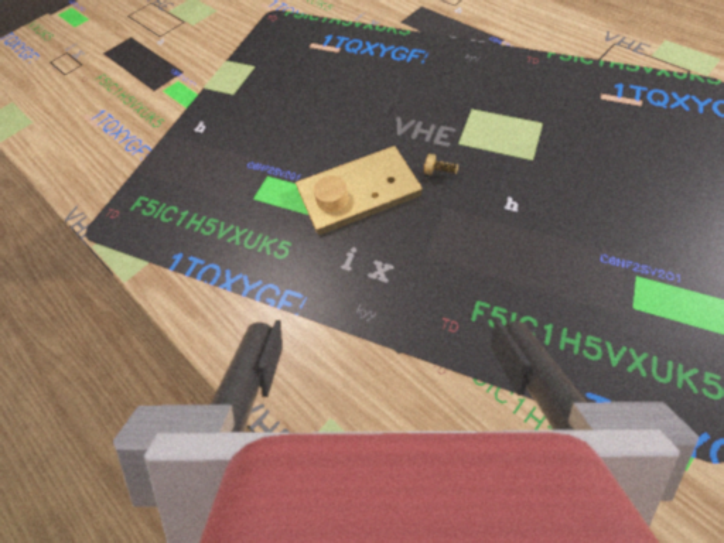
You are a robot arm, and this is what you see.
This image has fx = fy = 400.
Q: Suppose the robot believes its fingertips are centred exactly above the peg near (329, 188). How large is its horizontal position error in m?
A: 0.21
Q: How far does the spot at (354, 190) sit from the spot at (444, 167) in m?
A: 0.09
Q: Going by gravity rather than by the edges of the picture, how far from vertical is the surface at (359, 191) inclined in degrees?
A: 90
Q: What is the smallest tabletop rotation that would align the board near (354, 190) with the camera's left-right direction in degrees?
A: 23
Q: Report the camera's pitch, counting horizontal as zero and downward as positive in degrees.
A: 61
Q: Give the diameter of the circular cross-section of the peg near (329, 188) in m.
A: 0.03
